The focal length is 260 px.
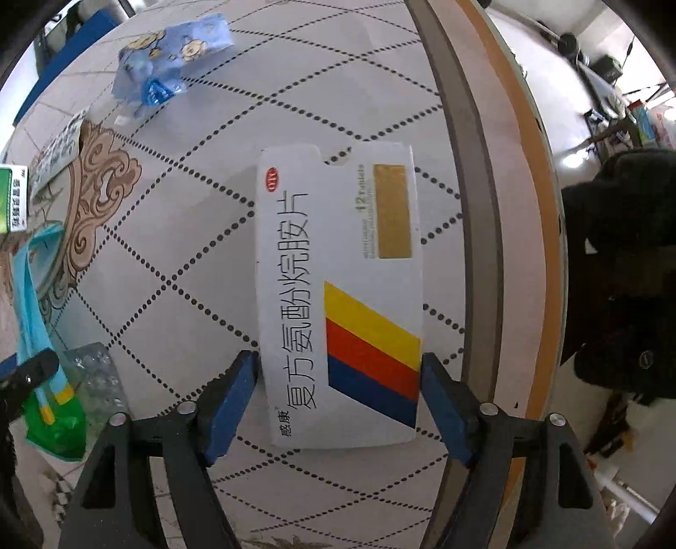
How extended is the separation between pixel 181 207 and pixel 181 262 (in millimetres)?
29

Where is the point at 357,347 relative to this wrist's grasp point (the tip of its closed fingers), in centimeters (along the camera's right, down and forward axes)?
(0.6, -1.6, -4.0)

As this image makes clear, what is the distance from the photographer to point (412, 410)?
90 mm

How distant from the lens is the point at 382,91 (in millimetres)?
108

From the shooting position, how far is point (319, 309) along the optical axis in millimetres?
88

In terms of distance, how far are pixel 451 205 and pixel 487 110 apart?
7.3 cm

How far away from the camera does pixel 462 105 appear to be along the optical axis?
0.349 feet

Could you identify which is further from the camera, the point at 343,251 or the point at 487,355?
the point at 487,355

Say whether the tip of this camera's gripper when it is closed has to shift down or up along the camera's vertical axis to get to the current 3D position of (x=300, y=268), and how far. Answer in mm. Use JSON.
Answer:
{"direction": "up", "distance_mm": 43}

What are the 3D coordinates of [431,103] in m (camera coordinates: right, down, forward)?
(0.051, -0.098, 0.107)

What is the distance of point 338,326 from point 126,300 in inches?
4.81

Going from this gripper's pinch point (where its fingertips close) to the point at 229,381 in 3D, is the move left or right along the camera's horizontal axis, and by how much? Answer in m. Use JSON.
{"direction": "left", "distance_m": 0.035}

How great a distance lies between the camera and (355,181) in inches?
3.46

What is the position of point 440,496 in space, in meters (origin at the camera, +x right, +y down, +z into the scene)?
(0.066, 0.131, 0.114)

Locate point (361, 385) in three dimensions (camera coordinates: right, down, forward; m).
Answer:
(0.009, 0.036, 0.089)

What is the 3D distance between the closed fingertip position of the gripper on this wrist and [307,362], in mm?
43

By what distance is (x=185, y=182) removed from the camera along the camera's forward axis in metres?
0.113

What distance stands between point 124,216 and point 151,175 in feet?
0.098

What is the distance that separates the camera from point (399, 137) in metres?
0.109

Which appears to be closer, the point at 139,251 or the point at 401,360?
the point at 401,360

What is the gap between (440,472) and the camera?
0.373ft

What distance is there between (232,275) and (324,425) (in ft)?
0.248

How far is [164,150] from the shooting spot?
0.371ft

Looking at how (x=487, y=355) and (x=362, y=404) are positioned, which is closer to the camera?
(x=362, y=404)

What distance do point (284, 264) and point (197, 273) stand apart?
56mm
